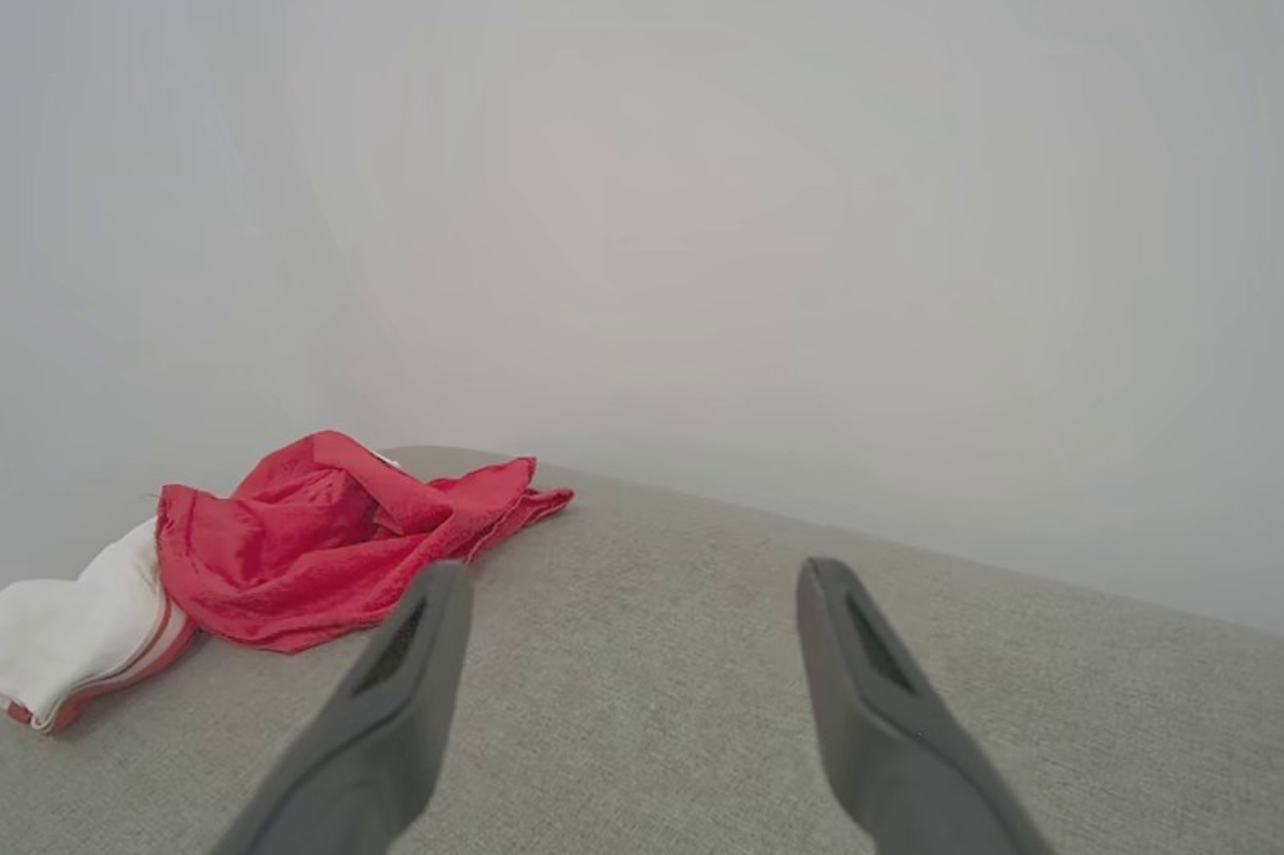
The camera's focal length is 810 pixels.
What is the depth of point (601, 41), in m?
0.575
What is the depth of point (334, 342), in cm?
91.3
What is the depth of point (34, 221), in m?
0.768
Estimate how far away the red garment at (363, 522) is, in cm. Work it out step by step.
Actual size ≈ 21.5 cm
Edges: (167, 591), (534, 463)
Size in the image = √((534 - 167)² + (591 - 463)²) = 389 px
Distance = focal length × actual size / size in the image = 810 × 21.5 / 389 = 44.8 cm
